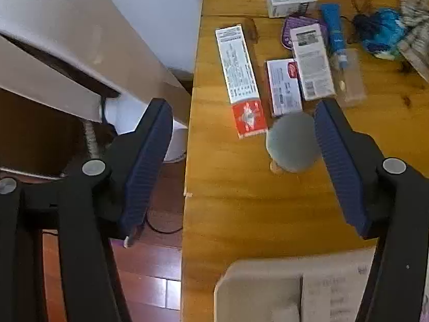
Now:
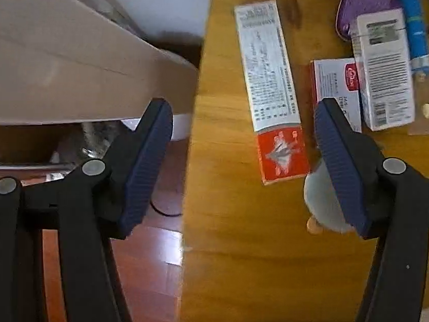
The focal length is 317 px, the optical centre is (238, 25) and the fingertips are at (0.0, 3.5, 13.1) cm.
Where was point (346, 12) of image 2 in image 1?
[287, 30]
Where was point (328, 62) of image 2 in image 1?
[276, 62]
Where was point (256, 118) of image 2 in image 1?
[231, 95]
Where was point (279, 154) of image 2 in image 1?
[247, 117]
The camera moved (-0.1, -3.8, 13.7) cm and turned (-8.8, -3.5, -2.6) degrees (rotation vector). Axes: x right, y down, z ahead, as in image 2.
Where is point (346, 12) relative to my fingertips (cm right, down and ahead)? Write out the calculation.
Match in image 1: (287, 30)
Lens distortion: too large to triangulate
Depth by eye ≈ 24.0 cm
Right of the camera ≈ 8.5 cm
Down from the camera ≈ -1.1 cm
Offset = (right, down, depth) − fingertips = (8.5, -1.1, 24.0) − (0.0, 3.5, 13.1) = (8.5, -4.6, 10.9) cm
If I closed now, would that point be between the fingertips? no
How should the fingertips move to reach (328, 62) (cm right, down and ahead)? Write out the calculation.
Match in image 1: (276, 62)
Lens distortion: small
Without the rotation = (276, 62) rotated by (8.8, 3.5, 2.6) degrees = (295, 15)
Disparity in y = 15 − 62 = -47 px
Pixels from centre = 15 − 25 = -10 px
Depth = (focal length × move down − pixels from centre × move ahead) / disparity = (317 × (-3.8) − (-10) × 13.7) / (-47) = (-1204.6 − (-137)) / (-47) = -1067.6 / (-47) = 22.7 cm
Right of the camera ≈ 6.7 cm
Down from the camera ≈ 2.8 cm
Offset = (right, down, depth) − fingertips = (6.7, 2.8, 22.7) − (0.0, 3.5, 13.1) = (6.7, -0.7, 9.6) cm
If I closed now, would that point be between the fingertips? no
